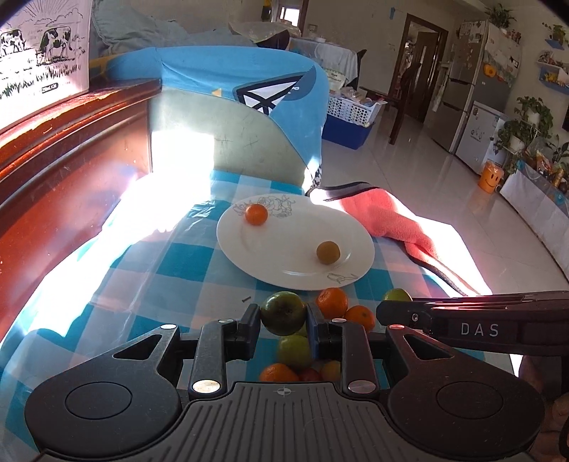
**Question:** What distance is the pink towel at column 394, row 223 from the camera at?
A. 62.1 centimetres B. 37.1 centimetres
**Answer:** B

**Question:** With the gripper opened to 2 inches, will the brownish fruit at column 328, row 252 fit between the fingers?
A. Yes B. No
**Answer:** A

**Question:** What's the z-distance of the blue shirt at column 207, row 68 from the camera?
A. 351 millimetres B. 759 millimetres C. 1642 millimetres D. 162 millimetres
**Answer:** A

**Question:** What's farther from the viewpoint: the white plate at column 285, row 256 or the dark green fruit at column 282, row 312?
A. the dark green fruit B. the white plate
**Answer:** B

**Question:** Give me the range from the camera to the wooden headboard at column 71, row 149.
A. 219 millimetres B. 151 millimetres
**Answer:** A

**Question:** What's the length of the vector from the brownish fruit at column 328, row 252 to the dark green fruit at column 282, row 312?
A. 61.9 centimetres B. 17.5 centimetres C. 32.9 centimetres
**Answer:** B

